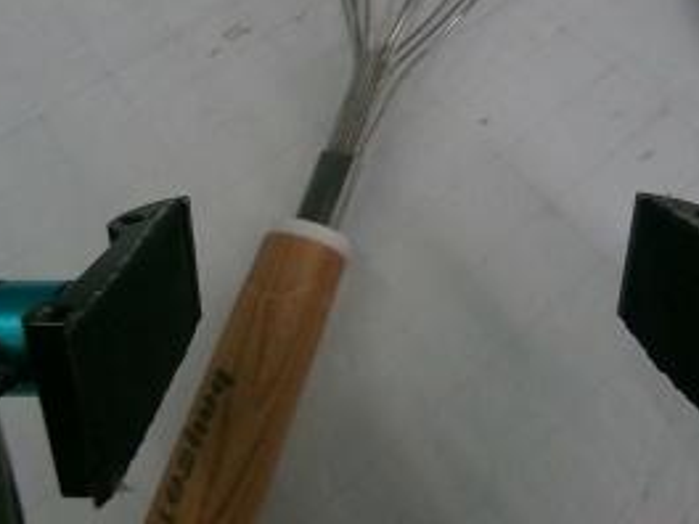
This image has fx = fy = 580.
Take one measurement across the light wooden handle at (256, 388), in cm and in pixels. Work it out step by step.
Physical size: about 1.9 cm
Opposite edges: (207, 370), (296, 404)
Size in the image = sqrt((296 - 207)^2 + (404 - 370)^2) = 95 px
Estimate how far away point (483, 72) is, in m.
0.169
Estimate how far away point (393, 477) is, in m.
0.121
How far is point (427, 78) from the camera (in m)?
0.169
